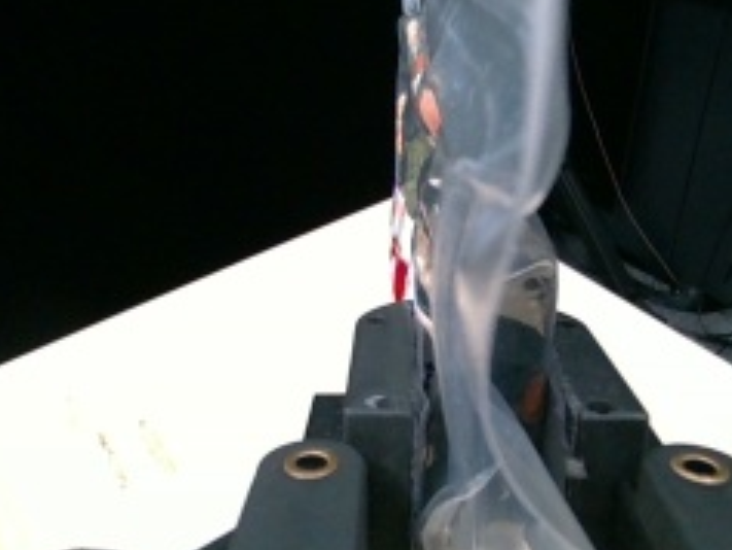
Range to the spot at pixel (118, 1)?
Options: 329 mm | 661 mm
661 mm
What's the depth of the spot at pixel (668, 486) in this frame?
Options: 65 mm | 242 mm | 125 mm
65 mm
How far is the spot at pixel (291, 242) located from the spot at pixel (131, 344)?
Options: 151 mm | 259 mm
151 mm
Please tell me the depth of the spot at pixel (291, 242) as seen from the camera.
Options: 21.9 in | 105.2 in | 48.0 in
21.9 in
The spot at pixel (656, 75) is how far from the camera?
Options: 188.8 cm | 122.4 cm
122.4 cm
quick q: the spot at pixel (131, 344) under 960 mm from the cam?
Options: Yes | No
Yes
